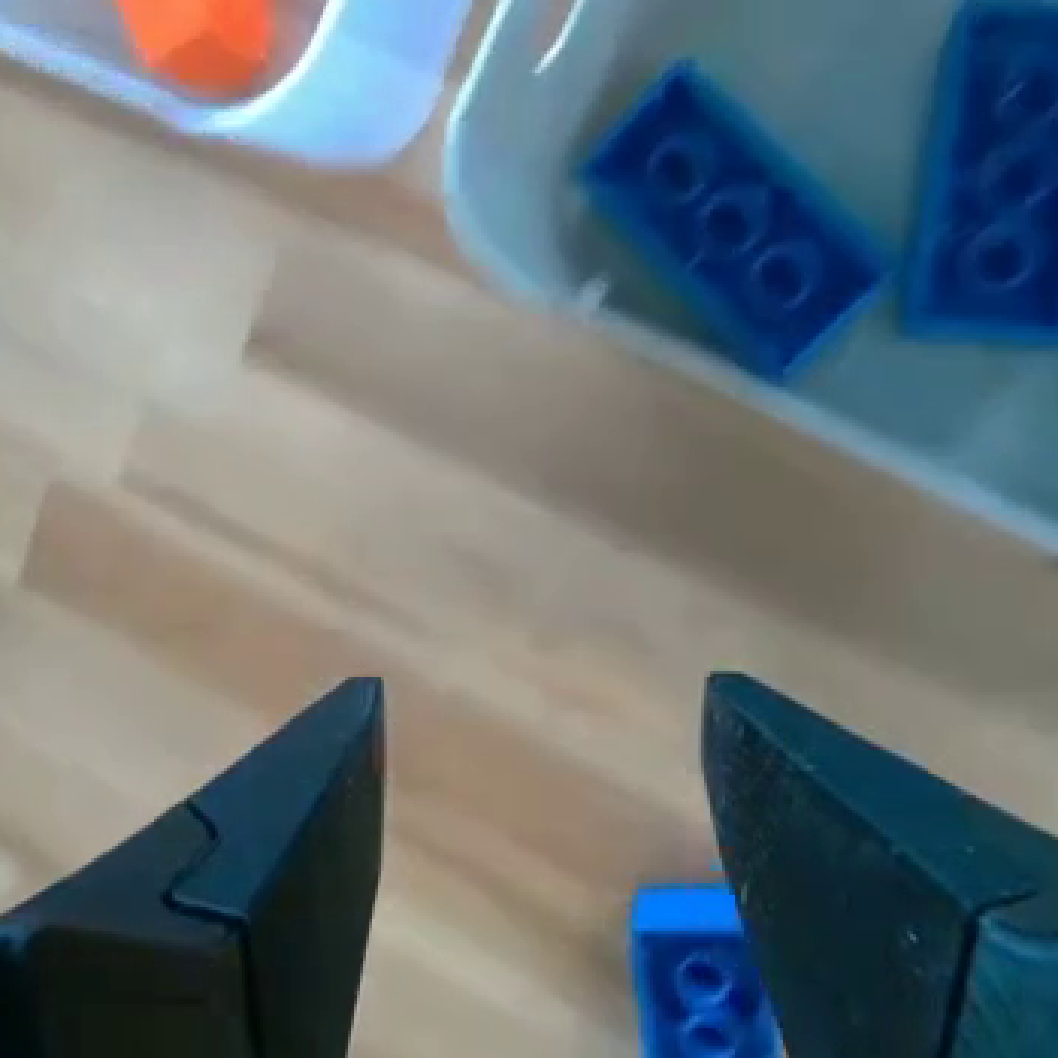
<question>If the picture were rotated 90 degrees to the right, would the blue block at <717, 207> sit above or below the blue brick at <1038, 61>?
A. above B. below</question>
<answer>A</answer>
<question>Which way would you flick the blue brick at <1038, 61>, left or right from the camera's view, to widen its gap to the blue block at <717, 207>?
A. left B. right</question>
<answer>B</answer>
